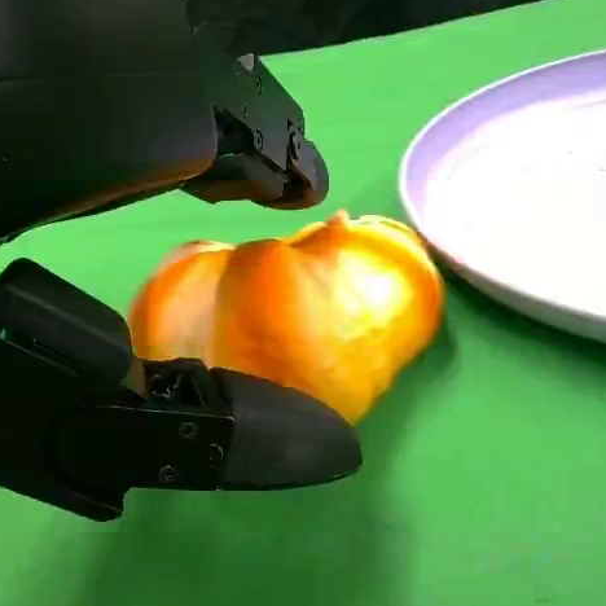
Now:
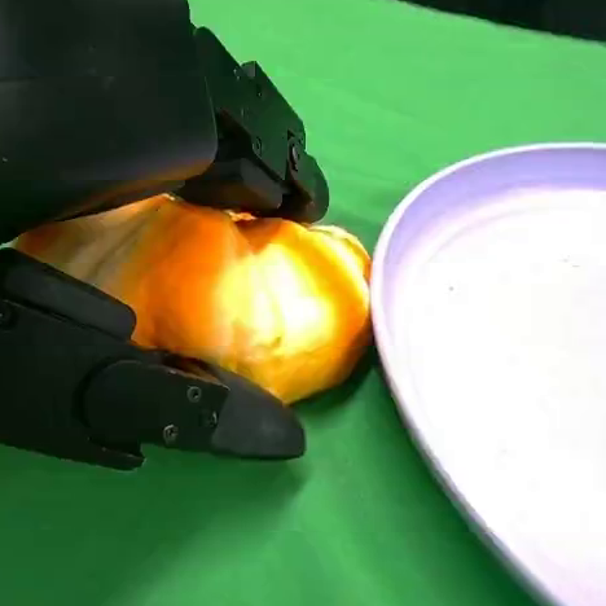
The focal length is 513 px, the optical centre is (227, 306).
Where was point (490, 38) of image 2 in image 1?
[388, 50]
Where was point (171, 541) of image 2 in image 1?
[391, 427]
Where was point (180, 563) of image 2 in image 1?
[407, 436]
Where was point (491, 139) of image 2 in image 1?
[436, 111]
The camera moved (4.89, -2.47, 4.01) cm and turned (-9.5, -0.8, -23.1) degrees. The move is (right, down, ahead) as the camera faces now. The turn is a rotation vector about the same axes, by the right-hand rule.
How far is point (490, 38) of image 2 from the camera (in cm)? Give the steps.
Same point in image 1: (388, 50)
Lens distortion: too large to triangulate
Depth ≈ 36.8 cm
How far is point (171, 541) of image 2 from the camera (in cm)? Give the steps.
Same point in image 1: (391, 427)
Lens distortion: small
With the camera's turn undone = (391, 427) rotated by (9.5, 0.8, 23.1) degrees = (351, 396)
Disparity in x = 351 − 171 = 180 px
Pixels from centre = 351 − 227 = 124 px
Depth = (focal length × move right − pixels from centre × move ahead) ÷ disparity = (513 × 4.89 − 124 × 4.01) ÷ 180 = (2508.57 − 497.24) ÷ 180 = 2011.33 ÷ 180 = 11.2 cm
